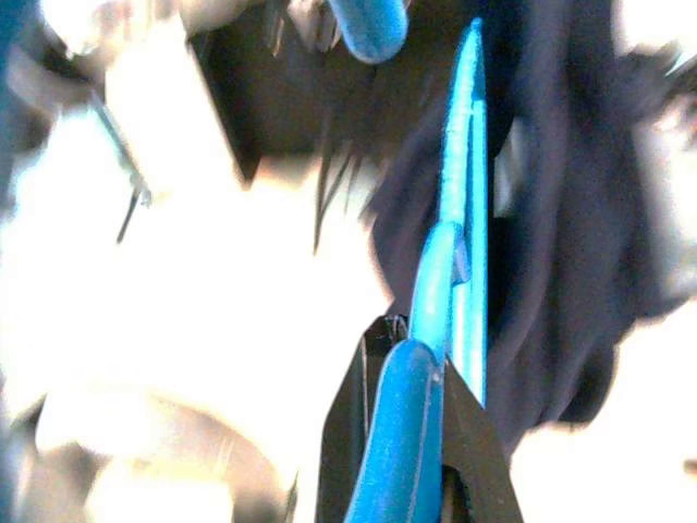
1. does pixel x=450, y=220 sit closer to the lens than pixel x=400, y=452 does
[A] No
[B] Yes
A
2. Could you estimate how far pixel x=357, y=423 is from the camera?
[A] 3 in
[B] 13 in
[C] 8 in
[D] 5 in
A
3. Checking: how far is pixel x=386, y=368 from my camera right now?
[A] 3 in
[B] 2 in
A
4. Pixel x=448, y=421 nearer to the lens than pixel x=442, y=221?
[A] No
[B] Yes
B
